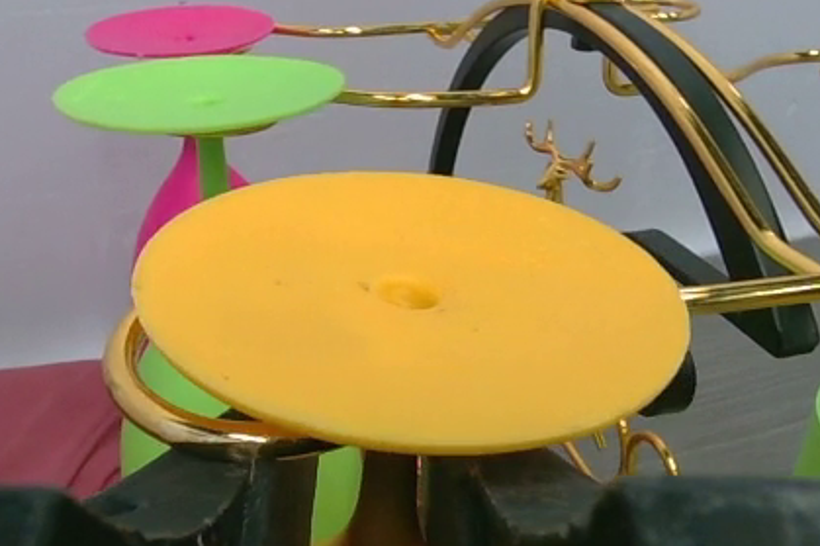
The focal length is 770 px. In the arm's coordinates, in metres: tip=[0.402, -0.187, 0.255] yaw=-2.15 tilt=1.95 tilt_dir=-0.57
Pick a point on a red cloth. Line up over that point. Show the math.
Red cloth: pixel (30, 427)
Spot straight below the gripper: (368, 362)
Offset right in the image ≈ -0.195 m
Offset up in the image ≈ 0.223 m (measured parallel to the ground, though from here the point appears below the landing spot)
Image right, in the arm's axes = (cos(yaw), sin(yaw)) = (cos(-2.15), sin(-2.15)) = (-0.547, -0.837)
Image up, in the arm's axes = (-sin(yaw), cos(yaw)) = (0.837, -0.547)
Move = offset right × image right + offset up × image up = -0.195 × (-0.547, -0.837) + 0.223 × (0.837, -0.547) = (0.293, 0.041) m
New position = tip + move = (0.402, -0.187) + (0.293, 0.041) = (0.695, -0.146) m
Length of the move = √(0.293² + 0.041²) = 0.296 m
Lined up before moving (within 0.02 m)? 0.296 ≥ 0.02, so no
